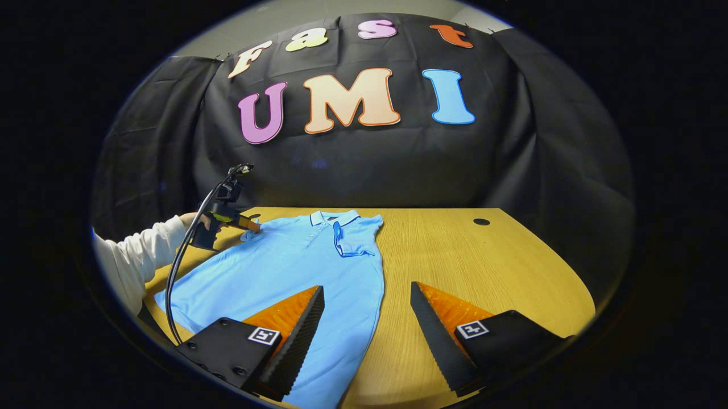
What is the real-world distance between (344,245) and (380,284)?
0.149 metres

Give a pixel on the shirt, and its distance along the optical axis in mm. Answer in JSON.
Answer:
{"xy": [284, 267], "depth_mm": 335}

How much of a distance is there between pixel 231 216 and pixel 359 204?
471mm

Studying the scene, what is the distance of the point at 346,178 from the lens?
26.87 inches

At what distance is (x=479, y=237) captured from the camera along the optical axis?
0.393m

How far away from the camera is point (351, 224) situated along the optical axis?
1.720ft

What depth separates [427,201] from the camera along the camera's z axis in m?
0.664

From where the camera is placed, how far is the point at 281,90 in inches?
21.67

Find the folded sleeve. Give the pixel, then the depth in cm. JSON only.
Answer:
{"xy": [349, 241], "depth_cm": 41.5}

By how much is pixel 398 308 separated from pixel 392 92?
73.8 cm

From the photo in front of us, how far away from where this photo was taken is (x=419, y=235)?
0.443 meters

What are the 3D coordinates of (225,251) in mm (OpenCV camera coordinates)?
(-370, 127, 368)

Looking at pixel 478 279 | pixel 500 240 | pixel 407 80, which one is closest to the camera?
pixel 478 279

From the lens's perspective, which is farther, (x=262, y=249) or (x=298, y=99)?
(x=298, y=99)

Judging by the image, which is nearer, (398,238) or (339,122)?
(398,238)

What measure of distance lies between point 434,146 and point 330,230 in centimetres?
48.2

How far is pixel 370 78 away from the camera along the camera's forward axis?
534 millimetres

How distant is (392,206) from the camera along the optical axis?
2.283 ft

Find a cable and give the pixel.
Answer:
[176, 263]

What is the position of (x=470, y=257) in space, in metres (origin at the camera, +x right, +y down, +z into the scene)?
(0.220, 0.114, 0.320)
